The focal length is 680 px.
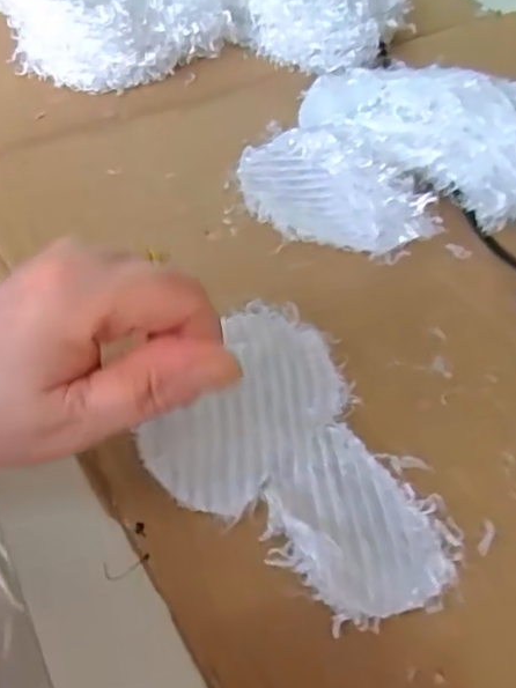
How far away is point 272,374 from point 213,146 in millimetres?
189

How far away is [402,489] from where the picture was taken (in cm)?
29.8

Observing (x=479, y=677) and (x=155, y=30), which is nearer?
(x=479, y=677)

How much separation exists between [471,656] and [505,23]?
54.5cm

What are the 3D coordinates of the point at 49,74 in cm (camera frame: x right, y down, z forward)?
(-15.1, -19.7, 45.8)

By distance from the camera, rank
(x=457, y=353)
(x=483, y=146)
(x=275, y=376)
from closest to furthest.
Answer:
(x=275, y=376) → (x=457, y=353) → (x=483, y=146)

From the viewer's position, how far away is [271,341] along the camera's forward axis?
12.77 inches

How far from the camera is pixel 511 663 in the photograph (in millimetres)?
276

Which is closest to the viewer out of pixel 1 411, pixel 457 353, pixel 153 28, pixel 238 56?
pixel 1 411

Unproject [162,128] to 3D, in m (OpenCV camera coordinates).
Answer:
(-0.064, -0.146, 0.442)

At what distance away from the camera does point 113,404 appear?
0.203 m

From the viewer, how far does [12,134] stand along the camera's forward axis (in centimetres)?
41.3

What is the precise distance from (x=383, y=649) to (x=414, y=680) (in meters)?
0.012

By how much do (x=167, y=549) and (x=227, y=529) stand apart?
0.024 m

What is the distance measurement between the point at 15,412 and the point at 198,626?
112 millimetres

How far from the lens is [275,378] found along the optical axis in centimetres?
31.4

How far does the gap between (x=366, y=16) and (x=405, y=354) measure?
299 millimetres

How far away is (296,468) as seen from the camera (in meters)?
0.295

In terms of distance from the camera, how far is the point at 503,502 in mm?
313

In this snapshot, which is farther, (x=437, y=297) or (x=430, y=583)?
(x=437, y=297)

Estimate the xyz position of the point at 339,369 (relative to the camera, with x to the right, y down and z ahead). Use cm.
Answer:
(3.3, 0.8, 31.8)

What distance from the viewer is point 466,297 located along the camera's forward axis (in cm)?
38.5

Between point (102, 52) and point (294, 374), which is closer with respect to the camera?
point (294, 374)
